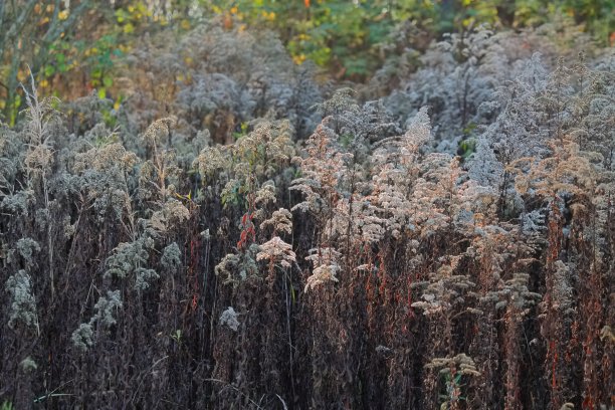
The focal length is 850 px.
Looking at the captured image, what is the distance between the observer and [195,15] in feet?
36.4

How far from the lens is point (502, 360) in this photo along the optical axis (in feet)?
12.4

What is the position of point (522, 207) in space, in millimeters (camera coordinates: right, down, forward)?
(1199, 14, 4730)

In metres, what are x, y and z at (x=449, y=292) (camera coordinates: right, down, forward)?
(0.59, 0.37, 3.53)

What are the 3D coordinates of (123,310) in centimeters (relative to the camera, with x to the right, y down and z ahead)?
(-82, 47, 376)

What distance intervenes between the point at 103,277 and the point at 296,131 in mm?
3762

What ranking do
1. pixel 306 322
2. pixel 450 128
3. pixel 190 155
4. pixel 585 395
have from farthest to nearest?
pixel 450 128, pixel 190 155, pixel 306 322, pixel 585 395

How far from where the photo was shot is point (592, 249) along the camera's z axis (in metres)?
3.68

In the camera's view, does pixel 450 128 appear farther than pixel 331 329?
Yes

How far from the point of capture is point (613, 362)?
3.33m

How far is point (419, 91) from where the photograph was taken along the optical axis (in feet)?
26.3

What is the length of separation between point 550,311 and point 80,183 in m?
2.50

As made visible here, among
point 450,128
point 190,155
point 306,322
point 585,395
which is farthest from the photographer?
point 450,128

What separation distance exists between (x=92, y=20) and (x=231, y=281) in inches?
262

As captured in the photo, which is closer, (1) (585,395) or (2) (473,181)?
(1) (585,395)

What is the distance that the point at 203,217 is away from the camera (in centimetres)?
492

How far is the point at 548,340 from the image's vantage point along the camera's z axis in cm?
356

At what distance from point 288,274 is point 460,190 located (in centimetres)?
110

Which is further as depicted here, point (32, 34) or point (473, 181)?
point (32, 34)

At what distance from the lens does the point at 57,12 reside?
7.87 meters

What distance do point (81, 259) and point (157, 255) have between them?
23.5 inches

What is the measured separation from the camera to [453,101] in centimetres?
755

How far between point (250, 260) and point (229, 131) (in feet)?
9.21
